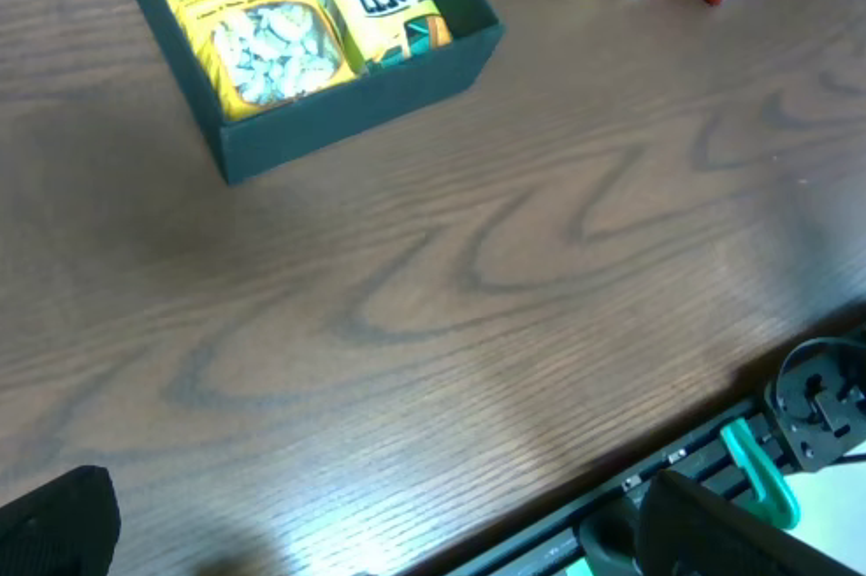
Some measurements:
the dark teal matte cardboard box at (257, 141) left/right of gripper - left
tool tip to the dark teal matte cardboard box at (257, 141) along axis - 291 mm
the dark teal matte cardboard box at (257, 141) offset above or below gripper aim (wrist camera) - up by 4 mm
